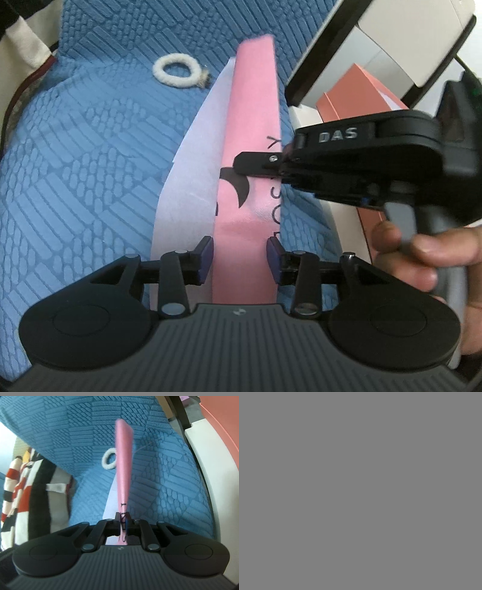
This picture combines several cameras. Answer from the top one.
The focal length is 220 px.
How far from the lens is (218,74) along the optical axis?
1.058 feet

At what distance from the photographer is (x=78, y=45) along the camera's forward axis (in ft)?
0.66

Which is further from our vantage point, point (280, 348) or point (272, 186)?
point (272, 186)

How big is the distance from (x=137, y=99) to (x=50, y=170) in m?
0.14

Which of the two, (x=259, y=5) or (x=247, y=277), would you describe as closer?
(x=247, y=277)

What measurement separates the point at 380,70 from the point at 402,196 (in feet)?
2.81

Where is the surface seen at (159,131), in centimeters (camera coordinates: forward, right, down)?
(23.8, -9.3, -7.5)

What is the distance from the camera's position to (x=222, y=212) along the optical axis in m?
0.18

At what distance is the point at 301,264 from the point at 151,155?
0.621 feet

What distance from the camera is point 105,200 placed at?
0.18m

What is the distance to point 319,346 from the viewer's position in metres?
0.05

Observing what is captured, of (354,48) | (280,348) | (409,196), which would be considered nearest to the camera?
(280,348)

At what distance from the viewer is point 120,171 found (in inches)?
7.75

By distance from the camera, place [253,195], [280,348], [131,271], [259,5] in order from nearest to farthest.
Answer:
[280,348], [131,271], [253,195], [259,5]

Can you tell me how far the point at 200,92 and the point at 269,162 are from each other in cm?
19.4

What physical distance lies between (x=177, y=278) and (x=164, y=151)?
0.18m

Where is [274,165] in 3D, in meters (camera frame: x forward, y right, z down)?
(0.177, 0.025, -0.026)

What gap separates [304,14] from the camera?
0.817ft

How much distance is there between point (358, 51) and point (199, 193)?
82.4 centimetres

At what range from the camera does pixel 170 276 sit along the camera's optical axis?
81mm

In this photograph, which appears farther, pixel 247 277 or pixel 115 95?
pixel 115 95

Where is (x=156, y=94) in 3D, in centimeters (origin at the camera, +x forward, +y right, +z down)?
(26.2, -11.3, -13.8)

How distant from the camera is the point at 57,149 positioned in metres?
0.17
